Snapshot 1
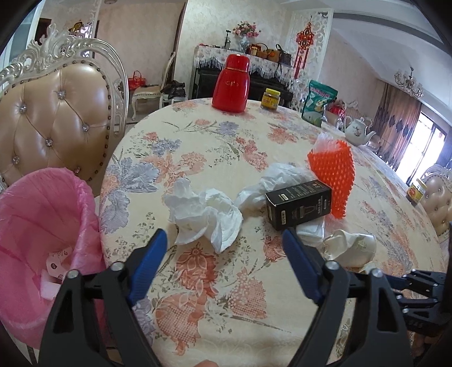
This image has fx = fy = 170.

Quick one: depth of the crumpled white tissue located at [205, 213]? Its depth is about 6.6 inches.
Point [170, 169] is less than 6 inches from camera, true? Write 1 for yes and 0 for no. 0
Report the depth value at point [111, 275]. Point [111, 275] sits about 2.4 inches away.
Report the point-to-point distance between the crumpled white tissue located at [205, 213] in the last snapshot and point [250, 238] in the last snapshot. My estimate is 2.9 inches.
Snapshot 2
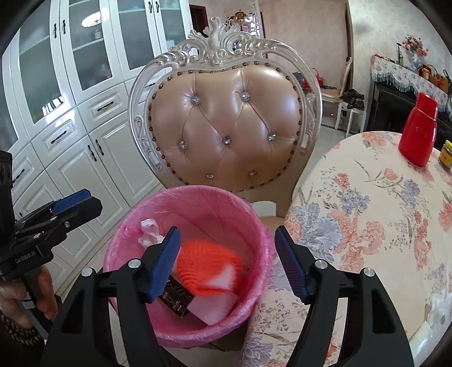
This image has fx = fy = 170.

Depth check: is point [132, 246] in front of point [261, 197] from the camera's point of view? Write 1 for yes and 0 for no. 1
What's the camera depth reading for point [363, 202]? Its depth is about 10.2 inches.
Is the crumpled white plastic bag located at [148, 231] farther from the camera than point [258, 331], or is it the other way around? The crumpled white plastic bag located at [148, 231], it's more distant.
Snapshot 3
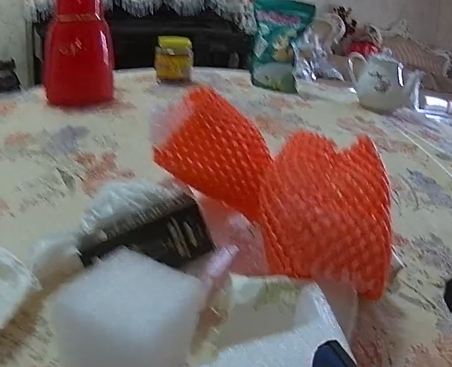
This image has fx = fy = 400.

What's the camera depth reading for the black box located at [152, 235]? Roughly 9.8 inches.
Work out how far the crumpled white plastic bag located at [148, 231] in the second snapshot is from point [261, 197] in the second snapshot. Somewhere around 16.1 inches.
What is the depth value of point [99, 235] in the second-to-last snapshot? It's about 42.6 inches away.
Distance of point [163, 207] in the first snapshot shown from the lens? Around 8.6 inches.
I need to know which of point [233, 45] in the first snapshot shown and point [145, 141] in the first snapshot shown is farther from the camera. Point [233, 45] in the first snapshot shown lies farther out.
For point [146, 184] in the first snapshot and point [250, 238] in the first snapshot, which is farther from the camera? Farther: point [146, 184] in the first snapshot
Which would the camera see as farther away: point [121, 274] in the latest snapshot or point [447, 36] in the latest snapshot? It would be point [447, 36] in the latest snapshot.
